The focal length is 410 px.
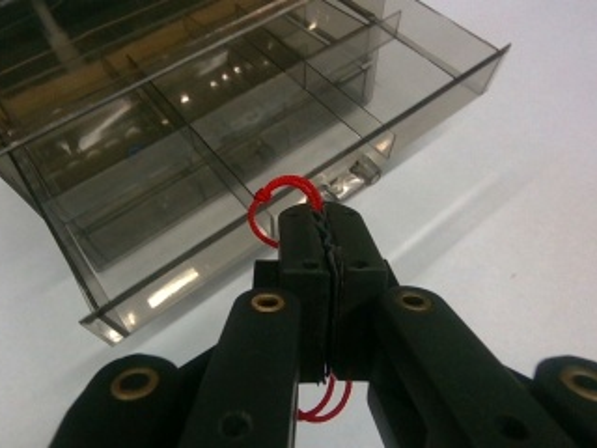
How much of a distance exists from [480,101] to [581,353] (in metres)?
0.193

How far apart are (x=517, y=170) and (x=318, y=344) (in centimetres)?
25.5

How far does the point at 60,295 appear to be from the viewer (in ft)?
0.783

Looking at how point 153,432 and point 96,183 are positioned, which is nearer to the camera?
point 153,432

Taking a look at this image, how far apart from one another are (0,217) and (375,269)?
0.295 metres

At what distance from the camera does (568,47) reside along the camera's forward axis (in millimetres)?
352

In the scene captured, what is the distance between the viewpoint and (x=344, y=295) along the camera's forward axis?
0.262 feet

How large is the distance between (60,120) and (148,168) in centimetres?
5.5

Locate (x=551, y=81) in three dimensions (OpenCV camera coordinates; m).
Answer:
(0.200, -0.113, 0.330)

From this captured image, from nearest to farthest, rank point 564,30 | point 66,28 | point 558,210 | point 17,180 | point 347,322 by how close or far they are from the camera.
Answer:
point 347,322 < point 17,180 < point 66,28 < point 558,210 < point 564,30

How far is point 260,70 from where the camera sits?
228mm

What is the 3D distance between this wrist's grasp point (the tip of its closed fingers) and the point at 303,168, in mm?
180

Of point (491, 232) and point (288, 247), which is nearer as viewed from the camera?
point (288, 247)

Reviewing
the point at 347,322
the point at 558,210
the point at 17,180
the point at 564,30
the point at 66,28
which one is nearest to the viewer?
the point at 347,322

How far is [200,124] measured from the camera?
8.82 inches

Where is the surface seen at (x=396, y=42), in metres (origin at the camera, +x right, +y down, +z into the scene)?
(0.060, -0.113, 0.253)

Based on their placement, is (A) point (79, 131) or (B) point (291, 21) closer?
(A) point (79, 131)

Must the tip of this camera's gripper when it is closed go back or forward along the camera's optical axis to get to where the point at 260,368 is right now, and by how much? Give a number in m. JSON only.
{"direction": "back", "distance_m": 0.056}

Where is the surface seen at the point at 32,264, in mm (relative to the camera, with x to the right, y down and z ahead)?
(-171, 26, 251)

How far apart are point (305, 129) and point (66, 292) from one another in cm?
18.9

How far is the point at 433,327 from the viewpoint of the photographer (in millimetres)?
68

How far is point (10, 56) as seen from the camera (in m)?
0.222

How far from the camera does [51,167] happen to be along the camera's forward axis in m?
0.181

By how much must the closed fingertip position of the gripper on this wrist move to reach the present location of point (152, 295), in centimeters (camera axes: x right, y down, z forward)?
(-5.8, 1.9, 3.3)

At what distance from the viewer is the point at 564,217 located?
0.857 feet

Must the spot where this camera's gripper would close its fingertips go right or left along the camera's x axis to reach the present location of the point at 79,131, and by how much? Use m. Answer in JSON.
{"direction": "left", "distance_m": 0.105}

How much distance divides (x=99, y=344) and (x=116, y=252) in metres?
0.054
